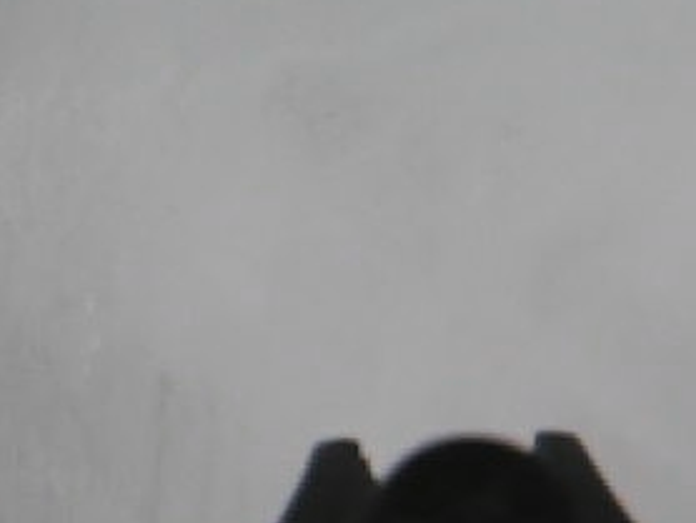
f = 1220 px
[request] Taking depth into account, what's the distance between the spot at pixel (11, 296) and the spot at pixel (537, 83), in centimetres? Digits only.
[reply] 11.4
[request] Between the spot at pixel (168, 33) and the spot at pixel (552, 281), what's the distance, in centimetres? Digits only.
[reply] 10.5
[request] distance from camera to the spot at pixel (11, 296), in centimetres? Digits only.
[reply] 25.4
